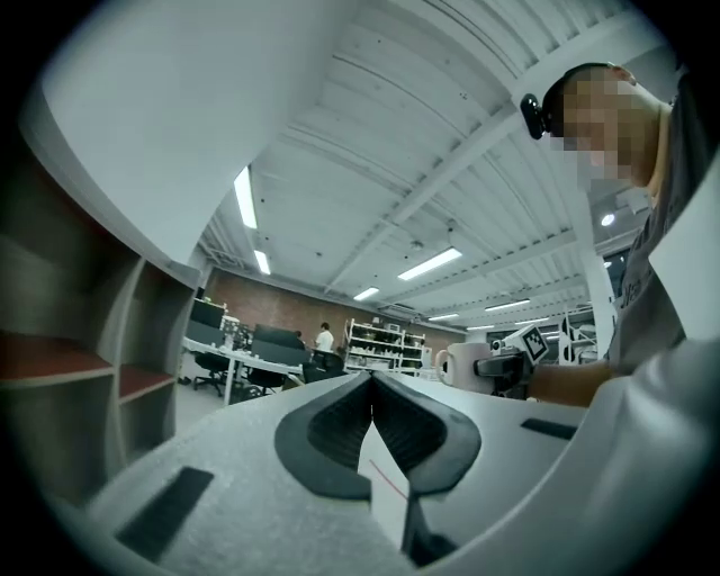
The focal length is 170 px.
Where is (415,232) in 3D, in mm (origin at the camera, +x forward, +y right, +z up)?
(2393, 753, 834)

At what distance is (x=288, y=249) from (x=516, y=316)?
607.0 cm

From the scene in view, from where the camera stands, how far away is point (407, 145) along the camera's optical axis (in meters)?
1.25

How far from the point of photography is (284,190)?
1941 mm

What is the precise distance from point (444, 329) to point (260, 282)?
224.39 inches

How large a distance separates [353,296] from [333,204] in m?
3.05

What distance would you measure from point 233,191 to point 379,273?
3193 millimetres

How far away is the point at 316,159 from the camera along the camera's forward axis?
1.50 m

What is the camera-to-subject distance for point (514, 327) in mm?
3920

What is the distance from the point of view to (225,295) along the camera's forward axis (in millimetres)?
4025

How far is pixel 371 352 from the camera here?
4.71 metres

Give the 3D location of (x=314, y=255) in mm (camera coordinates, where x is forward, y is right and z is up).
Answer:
(3570, -1092, 709)

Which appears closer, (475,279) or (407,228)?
(407,228)

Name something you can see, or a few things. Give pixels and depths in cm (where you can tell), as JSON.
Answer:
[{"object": "cup", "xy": [459, 365], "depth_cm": 26.7}, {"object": "shelf", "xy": [68, 372]}]

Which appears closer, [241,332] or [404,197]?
[404,197]

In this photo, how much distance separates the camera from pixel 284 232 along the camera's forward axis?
286.3 centimetres

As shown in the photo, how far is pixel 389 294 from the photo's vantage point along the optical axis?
4858 millimetres

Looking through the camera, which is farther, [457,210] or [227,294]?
[227,294]
